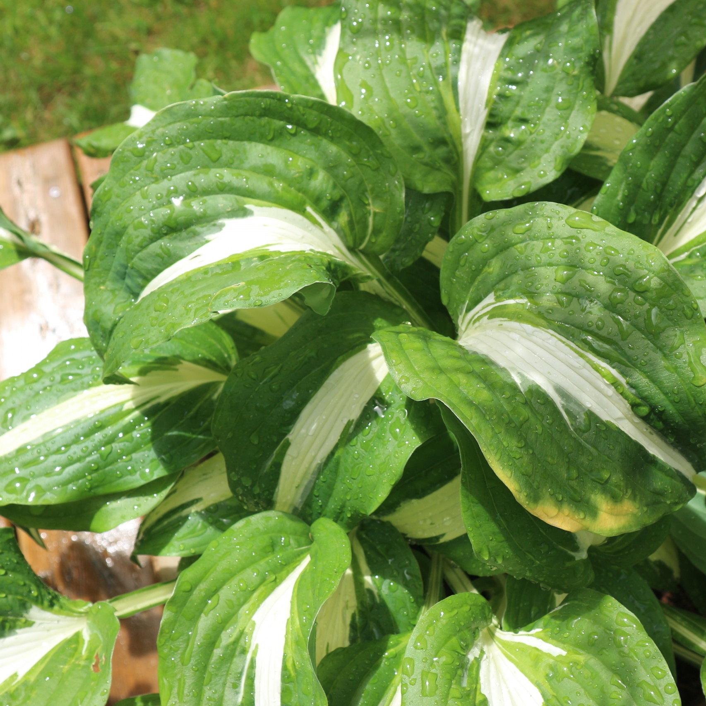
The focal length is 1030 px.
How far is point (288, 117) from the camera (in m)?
0.440
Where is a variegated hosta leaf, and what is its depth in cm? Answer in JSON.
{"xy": [571, 367], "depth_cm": 41.5}
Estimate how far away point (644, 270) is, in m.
0.409
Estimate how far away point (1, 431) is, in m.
0.493
